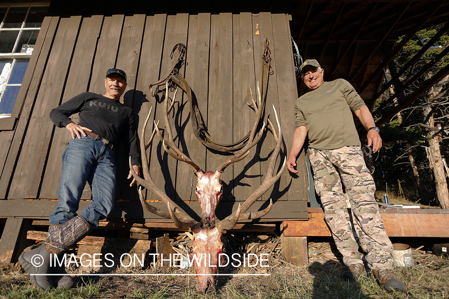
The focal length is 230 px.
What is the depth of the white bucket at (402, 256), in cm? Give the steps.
Edges: (402, 243), (402, 266)
Actual size ≈ 29.4 cm
Size in pixels = 266 − 243 = 23 px
Depth = focal length × actual size ÷ size in pixels = 230 × 29.4 ÷ 23 = 294.0 cm
